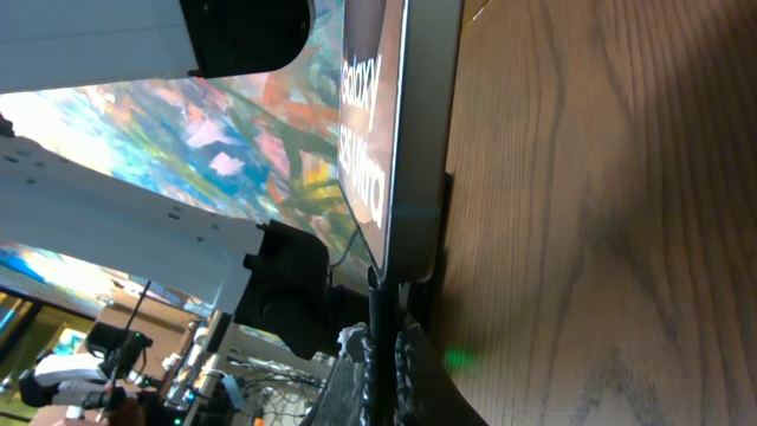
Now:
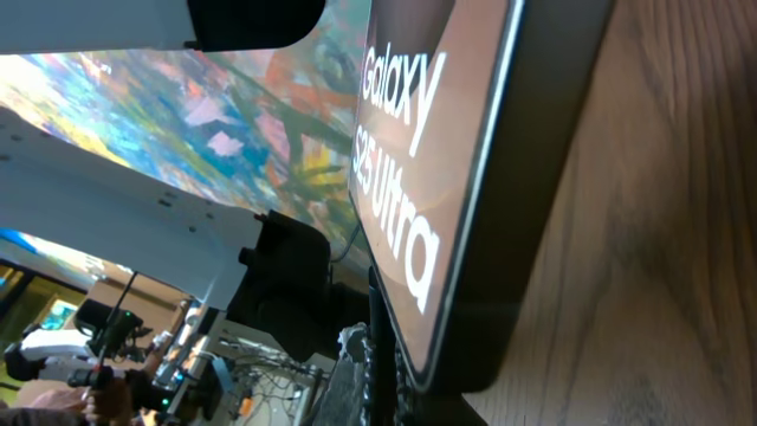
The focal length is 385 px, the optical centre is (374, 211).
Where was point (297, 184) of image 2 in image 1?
[298, 199]
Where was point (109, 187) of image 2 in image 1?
[122, 204]
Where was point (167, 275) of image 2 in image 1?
[178, 282]
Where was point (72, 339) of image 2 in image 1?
[85, 362]
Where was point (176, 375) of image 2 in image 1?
[187, 395]
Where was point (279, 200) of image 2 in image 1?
[282, 216]
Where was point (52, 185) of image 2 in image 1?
[72, 204]
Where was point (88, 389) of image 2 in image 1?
[101, 411]
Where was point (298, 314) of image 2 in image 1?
[300, 314]
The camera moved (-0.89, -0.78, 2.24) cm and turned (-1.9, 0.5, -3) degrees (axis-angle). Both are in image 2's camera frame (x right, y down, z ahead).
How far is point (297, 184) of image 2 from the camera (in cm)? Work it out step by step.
Same point in image 1: (298, 199)
Lens distortion: small
Without the rotation = (298, 199) rotated by (1.9, -0.5, 3) degrees = (295, 182)
Disparity in x = 295 - 297 = -2 px, too small to triangulate
Depth ~ 129.9 cm
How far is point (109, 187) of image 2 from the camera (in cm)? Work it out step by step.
Same point in image 1: (122, 204)
Lens distortion: small
Without the rotation = (122, 204) rotated by (1.9, -0.5, 3) degrees = (118, 178)
Disparity in x = 118 - 109 = 9 px, too small to triangulate
Depth ~ 24.4 cm
